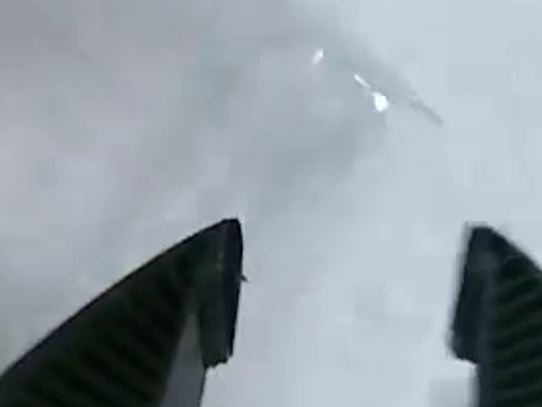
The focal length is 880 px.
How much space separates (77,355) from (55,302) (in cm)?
10.0

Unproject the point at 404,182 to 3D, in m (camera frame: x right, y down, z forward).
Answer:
(0.029, -0.004, 0.191)

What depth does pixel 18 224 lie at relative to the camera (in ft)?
0.654

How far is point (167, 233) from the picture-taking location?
0.197 m

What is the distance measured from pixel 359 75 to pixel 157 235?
0.187 ft

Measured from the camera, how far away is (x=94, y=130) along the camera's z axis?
0.193 m

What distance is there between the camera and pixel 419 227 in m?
0.193

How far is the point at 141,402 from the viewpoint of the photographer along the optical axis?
100mm

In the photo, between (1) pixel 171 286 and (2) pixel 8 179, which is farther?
(2) pixel 8 179

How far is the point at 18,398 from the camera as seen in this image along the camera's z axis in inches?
3.88

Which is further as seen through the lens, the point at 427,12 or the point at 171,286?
the point at 427,12

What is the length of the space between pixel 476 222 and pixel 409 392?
0.042 metres

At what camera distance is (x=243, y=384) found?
8.05 inches

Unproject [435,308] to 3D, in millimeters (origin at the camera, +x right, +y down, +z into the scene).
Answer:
(37, 23, 197)

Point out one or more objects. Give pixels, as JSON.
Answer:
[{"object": "barely discernible clear bottle", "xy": [339, 110]}]

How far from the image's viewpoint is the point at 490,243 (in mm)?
127

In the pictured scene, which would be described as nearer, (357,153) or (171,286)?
(171,286)

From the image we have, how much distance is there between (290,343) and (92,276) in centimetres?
4.7
